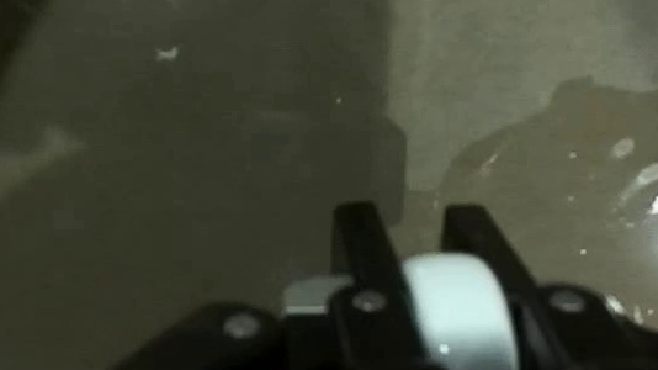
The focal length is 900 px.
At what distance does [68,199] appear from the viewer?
18.1 cm

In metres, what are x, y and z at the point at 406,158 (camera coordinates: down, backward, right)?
(-0.005, -0.186, 0.015)

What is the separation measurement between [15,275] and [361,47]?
86 mm

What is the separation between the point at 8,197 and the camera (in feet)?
0.589

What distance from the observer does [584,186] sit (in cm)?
19.2

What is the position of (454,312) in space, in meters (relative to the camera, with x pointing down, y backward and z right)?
(0.018, -0.132, 0.018)

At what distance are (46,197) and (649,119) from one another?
4.86 inches

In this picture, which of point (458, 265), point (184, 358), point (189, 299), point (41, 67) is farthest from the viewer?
point (189, 299)

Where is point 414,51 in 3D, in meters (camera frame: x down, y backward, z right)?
(-0.026, -0.179, 0.016)

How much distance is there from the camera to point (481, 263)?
14.3 centimetres

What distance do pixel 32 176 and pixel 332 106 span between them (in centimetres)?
6.2

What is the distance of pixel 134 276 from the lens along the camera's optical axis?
0.189m

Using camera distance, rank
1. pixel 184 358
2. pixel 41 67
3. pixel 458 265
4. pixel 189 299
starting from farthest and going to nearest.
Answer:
pixel 189 299 > pixel 41 67 > pixel 458 265 > pixel 184 358

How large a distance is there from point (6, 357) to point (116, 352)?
0.078ft

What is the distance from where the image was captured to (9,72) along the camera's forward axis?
17.1cm

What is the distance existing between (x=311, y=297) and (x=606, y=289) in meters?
0.089

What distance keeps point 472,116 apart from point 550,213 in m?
0.028

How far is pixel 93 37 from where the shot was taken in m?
0.171

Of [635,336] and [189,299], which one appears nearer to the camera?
[635,336]

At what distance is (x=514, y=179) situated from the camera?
19.0 cm

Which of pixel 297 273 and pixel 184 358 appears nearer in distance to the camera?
pixel 184 358

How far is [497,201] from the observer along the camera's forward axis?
0.191 meters
